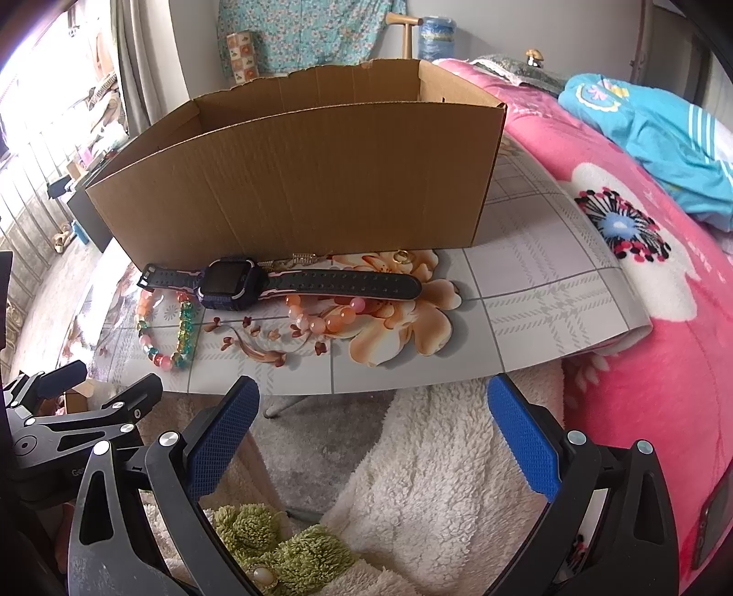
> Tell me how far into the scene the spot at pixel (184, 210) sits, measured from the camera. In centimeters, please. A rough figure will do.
approximately 14 cm
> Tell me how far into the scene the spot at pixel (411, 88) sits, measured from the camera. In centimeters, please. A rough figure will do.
approximately 26 cm
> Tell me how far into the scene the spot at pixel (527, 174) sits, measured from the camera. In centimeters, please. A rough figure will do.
approximately 21 cm
